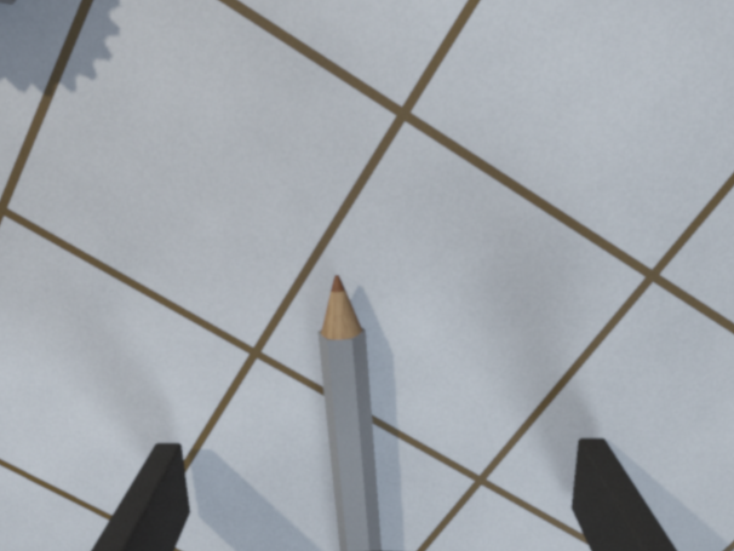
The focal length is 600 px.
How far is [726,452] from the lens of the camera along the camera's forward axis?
0.128m

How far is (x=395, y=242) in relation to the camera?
11.7 centimetres

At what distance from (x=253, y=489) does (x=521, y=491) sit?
0.061 meters

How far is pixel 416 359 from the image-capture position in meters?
0.125

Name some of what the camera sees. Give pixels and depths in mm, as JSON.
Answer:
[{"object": "pencil", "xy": [349, 424], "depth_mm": 121}]

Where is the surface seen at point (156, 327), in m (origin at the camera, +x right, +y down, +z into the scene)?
(-0.044, 0.011, 0.126)

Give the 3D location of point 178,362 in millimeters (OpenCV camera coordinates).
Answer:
(-40, 19, 128)

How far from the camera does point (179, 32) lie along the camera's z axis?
0.106m

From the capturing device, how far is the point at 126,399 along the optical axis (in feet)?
0.433

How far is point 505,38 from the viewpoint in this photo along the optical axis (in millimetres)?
104

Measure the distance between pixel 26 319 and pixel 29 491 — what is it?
45 mm

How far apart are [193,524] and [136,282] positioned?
61 mm

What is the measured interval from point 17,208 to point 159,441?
0.058 m

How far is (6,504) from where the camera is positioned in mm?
143

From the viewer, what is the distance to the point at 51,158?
0.115 meters

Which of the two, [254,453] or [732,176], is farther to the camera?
[254,453]

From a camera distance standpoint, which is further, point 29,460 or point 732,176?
point 29,460

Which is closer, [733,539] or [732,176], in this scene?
[732,176]
